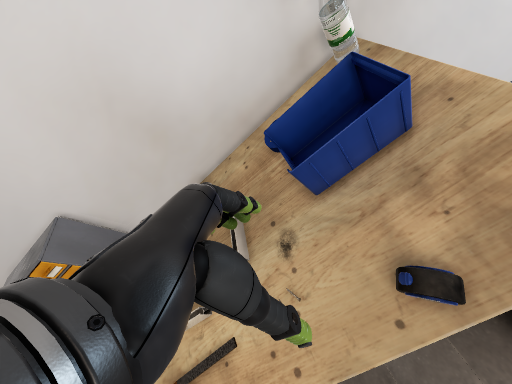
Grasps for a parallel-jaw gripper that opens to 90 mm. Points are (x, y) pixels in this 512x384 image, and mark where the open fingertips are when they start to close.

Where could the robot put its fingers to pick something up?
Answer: [[425, 260], [431, 310]]

